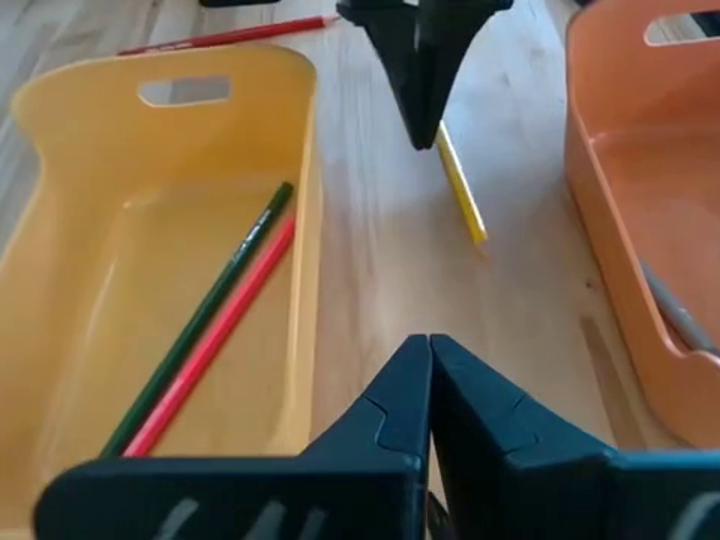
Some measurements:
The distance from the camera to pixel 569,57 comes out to 21.4 centimetres.
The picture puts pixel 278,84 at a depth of 23.8 centimetres.
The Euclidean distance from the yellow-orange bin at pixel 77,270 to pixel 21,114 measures 7.9 centimetres.
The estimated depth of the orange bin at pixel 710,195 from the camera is 24.2 centimetres.
